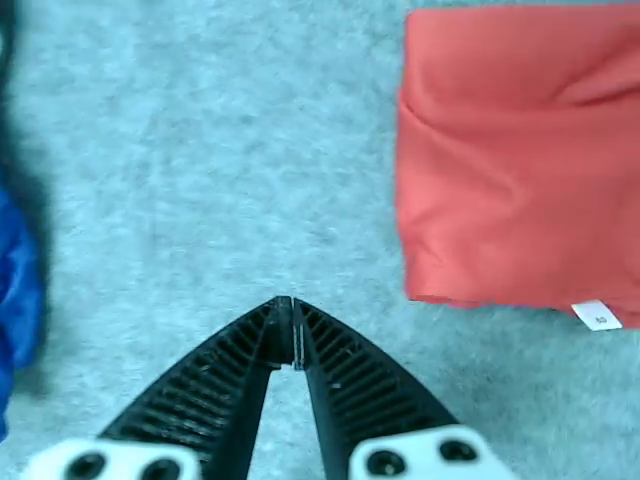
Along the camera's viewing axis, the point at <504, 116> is 202 millimeters out.
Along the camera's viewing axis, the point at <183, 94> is 223 millimeters out.
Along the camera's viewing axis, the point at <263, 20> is 213 millimeters out.
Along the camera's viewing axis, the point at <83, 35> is 216 millimeters out.
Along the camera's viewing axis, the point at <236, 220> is 242 millimeters out.
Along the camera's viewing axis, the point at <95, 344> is 265 millimeters out.
